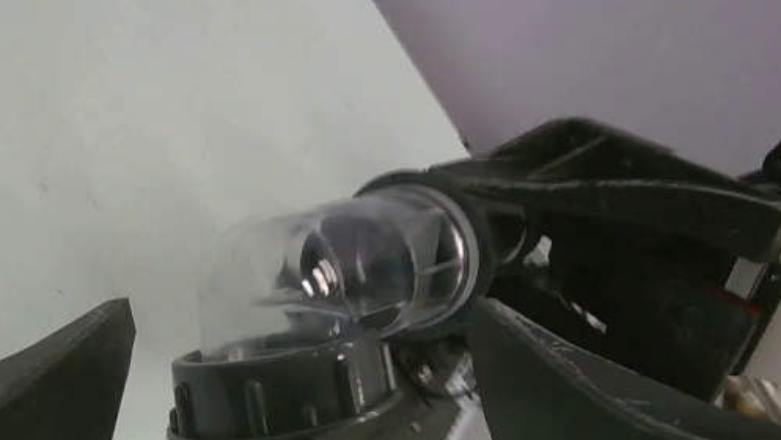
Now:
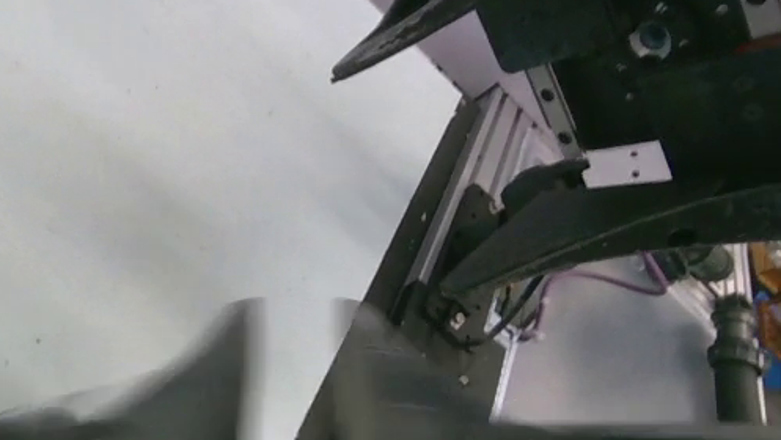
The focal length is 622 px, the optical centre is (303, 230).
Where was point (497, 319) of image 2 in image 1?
[462, 384]
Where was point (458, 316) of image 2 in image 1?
[424, 368]
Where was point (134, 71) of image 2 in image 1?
[198, 88]
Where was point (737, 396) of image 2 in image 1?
out of view
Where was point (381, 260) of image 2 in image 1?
hidden
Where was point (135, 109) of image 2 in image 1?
[191, 120]
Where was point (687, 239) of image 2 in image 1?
moved
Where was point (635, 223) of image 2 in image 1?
moved
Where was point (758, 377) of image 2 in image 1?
out of view
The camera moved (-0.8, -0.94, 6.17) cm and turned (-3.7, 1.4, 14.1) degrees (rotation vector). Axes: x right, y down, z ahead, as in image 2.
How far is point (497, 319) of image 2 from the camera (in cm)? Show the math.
In image 1: (462, 384)
Lens distortion: small
With the camera's turn undone = (462, 384) rotated by (3.7, -1.4, -14.1) degrees = (471, 301)
Disparity in x = 471 − 497 = -26 px
Pixels from centre = 471 − 303 = 168 px
Depth = (focal length × move right − pixels from centre × move ahead) / disparity = (622 × (-0.8) − 168 × 6.17) / (-26) = (-497.6 − 1036.56) / (-26) = -1534.16 / (-26) = 59.0 cm
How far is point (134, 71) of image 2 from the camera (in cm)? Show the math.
In image 1: (198, 88)
Lens distortion: small
With the camera's turn undone = (198, 88) rotated by (3.7, -1.4, -14.1) degrees = (144, 77)
Disparity in x = 144 − 134 = 10 px
Pixels from centre = 144 − 303 = -159 px
Depth = (focal length × move right − pixels from centre × move ahead) / disparity = (622 × (-0.8) − (-159) × 6.17) / 10 = (-497.6 − (-981.03)) / 10 = 483.43 / 10 = 48.3 cm
